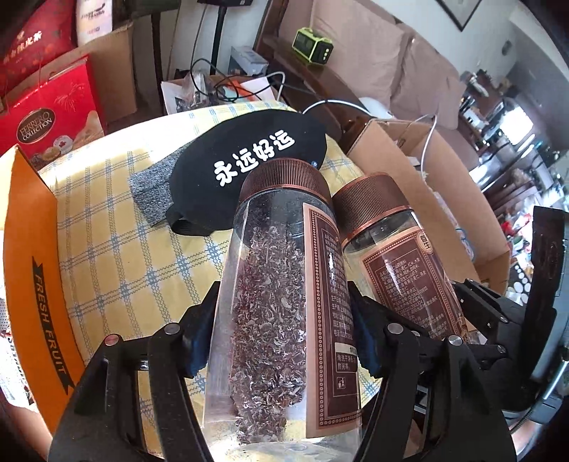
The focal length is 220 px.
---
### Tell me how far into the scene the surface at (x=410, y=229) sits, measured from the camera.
About 4.9 in.

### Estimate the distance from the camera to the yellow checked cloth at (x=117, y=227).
Maybe 6.4 in.

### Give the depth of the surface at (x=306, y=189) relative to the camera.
Somewhere near 4.4 in.

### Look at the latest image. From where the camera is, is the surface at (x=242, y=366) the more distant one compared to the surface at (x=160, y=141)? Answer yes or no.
No.

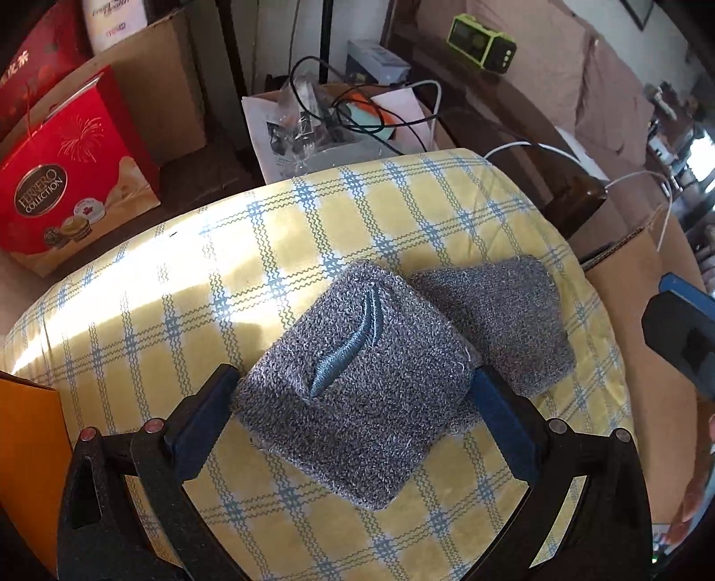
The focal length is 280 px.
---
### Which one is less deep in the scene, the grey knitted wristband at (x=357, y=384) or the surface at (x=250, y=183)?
Closer: the grey knitted wristband at (x=357, y=384)

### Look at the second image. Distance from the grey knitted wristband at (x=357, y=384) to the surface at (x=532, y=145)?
Estimated: 14.5 in.

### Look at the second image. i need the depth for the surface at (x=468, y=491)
The depth is 3.8 in.

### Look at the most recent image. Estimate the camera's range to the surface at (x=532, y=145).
Roughly 10.7 in.

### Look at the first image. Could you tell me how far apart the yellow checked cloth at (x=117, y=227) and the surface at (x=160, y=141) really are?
4.6 in or so.

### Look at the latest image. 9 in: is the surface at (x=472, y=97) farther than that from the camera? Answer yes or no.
Yes.

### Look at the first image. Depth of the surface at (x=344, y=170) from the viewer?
About 10.8 in from the camera.

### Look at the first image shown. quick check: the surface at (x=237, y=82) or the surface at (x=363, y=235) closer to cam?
That's the surface at (x=363, y=235).

